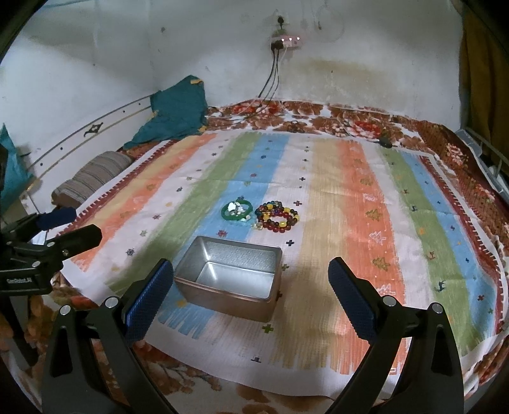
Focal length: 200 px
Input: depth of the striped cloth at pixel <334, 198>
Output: 45.2 cm.
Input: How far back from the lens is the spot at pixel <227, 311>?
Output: 25.4 cm.
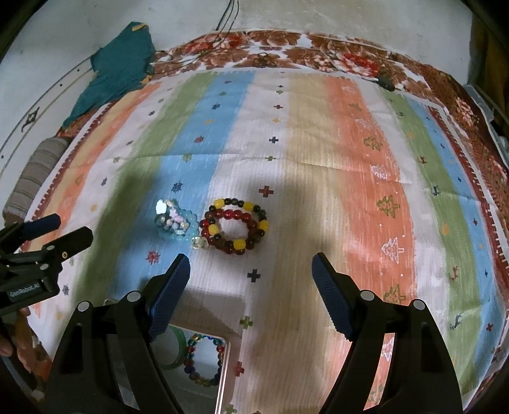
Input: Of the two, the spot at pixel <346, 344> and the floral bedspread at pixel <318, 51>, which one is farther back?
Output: The floral bedspread at pixel <318, 51>.
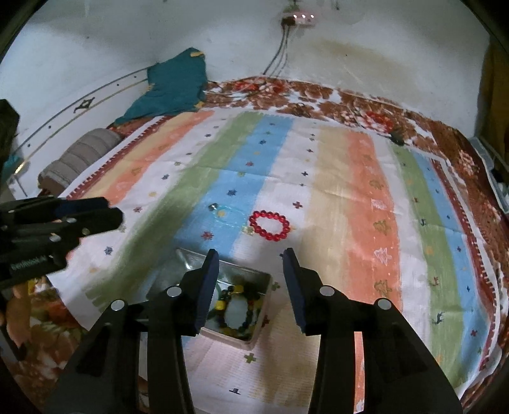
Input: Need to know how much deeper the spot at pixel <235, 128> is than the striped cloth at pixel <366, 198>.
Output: 23.9 cm.
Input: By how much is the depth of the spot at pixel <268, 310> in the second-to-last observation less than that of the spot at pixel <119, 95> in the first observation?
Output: 67.4 cm.
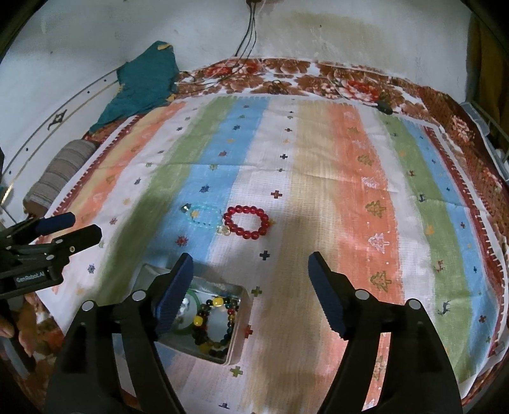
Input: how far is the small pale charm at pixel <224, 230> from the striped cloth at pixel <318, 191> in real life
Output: 18.1 cm.
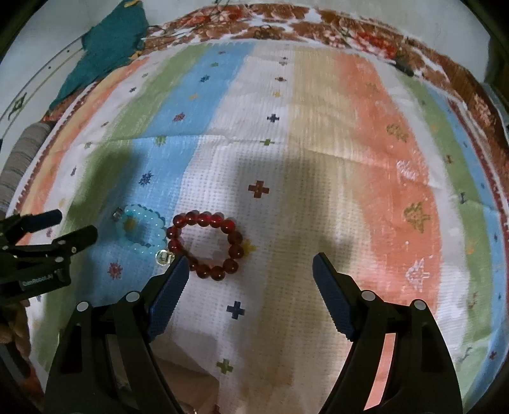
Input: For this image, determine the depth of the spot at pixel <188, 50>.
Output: 38.5 cm.
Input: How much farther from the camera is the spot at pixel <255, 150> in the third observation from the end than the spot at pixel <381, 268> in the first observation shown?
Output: 24.3 cm.
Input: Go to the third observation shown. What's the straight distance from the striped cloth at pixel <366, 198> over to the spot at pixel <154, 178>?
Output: 52.6 cm.
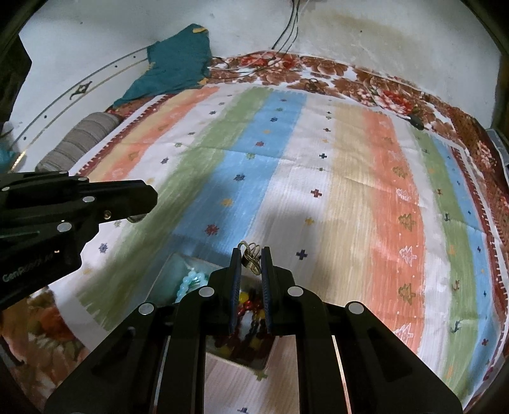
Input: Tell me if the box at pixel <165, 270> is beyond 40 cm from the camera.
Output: No.
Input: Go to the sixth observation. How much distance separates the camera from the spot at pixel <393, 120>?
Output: 49.4 cm.
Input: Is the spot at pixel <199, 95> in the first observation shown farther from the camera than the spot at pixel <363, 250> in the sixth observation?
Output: Yes.
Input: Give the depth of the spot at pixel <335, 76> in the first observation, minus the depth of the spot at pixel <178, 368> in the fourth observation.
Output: 64.1 cm.
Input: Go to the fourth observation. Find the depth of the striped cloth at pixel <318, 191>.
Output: 34.3 cm.
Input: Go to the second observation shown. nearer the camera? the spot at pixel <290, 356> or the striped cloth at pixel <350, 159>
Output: The spot at pixel <290, 356>.
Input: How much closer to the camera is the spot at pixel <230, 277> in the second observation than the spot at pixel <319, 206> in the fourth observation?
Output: 10.4 cm.
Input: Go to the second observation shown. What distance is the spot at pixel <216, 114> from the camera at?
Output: 38.5 cm.
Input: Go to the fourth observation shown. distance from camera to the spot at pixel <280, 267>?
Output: 27.1 cm.
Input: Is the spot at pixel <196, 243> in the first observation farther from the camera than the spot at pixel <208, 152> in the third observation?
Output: No.
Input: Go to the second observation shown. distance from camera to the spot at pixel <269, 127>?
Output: 34.4 cm.
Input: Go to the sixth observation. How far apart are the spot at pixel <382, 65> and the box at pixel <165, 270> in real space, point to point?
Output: 108.9 cm.
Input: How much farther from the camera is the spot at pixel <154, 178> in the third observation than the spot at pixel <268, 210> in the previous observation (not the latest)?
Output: 28.0 cm.
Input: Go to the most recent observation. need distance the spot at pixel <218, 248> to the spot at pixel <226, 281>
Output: 20.2 cm.
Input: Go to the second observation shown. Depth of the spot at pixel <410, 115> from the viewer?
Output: 36.6 cm.
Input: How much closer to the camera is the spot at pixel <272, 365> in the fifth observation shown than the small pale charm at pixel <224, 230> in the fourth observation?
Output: 19.2 cm.
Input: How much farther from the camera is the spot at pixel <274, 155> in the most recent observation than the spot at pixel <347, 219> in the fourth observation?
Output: 8.8 cm.
